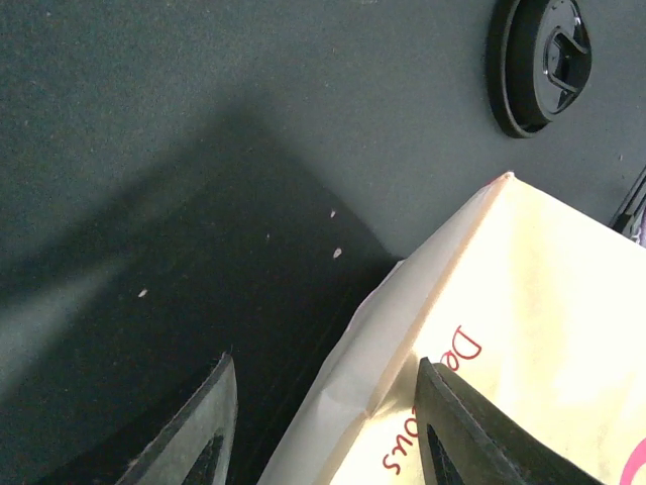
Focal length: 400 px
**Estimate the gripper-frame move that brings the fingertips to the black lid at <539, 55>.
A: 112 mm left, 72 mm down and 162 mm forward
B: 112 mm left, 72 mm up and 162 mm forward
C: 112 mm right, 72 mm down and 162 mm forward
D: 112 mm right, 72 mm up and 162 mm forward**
D

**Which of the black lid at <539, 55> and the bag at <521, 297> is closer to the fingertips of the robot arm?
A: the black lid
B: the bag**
B

